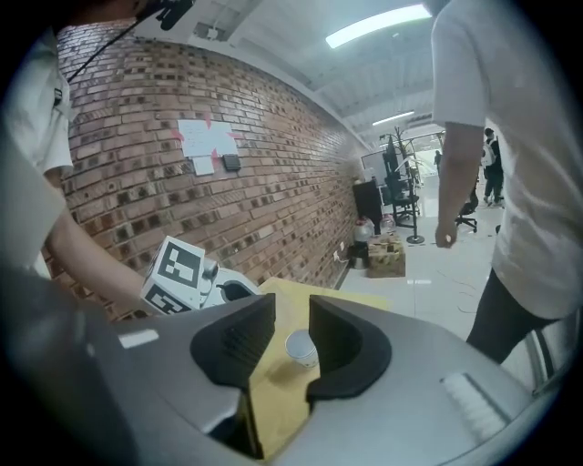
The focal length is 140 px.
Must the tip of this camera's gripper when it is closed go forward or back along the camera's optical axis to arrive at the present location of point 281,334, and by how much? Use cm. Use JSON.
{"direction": "forward", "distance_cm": 27.8}

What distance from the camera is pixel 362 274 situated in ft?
5.182

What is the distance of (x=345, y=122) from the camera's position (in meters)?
2.911

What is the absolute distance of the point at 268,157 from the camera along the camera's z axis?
34.09 inches

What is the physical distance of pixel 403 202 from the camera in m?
2.168

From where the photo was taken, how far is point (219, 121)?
1.978 ft

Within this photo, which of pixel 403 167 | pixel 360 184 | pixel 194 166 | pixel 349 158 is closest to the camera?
pixel 194 166

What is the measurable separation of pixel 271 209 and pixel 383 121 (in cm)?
413.0

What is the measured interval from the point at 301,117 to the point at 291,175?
2.704 ft

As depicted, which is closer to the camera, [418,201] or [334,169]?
[334,169]

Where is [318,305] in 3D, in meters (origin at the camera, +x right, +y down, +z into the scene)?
(0.019, 0.057, 0.092)

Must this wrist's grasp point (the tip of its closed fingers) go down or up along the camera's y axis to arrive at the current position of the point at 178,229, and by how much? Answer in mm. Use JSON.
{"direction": "up", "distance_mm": 45}

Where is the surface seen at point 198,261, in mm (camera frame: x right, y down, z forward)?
(-130, 47, 167)

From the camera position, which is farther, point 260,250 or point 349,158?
point 349,158

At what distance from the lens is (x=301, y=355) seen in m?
0.231

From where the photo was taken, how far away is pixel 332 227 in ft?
4.869

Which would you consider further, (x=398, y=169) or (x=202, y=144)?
(x=398, y=169)

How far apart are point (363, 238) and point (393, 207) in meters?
1.176

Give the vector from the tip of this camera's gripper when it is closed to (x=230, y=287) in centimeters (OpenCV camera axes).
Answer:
(-9.4, 4.4, 9.6)

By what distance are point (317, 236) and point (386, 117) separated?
390.4 cm

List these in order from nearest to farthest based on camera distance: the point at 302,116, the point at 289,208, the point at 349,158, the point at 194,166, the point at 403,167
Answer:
1. the point at 194,166
2. the point at 289,208
3. the point at 302,116
4. the point at 403,167
5. the point at 349,158

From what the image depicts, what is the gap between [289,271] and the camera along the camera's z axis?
0.920 metres

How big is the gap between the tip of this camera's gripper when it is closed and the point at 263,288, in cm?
65.0

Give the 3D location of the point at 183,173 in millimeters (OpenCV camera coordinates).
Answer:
(-469, -236, 483)

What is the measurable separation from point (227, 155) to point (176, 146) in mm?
255

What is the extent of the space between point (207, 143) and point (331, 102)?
10.128ft

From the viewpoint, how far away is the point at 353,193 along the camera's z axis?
90.78 inches
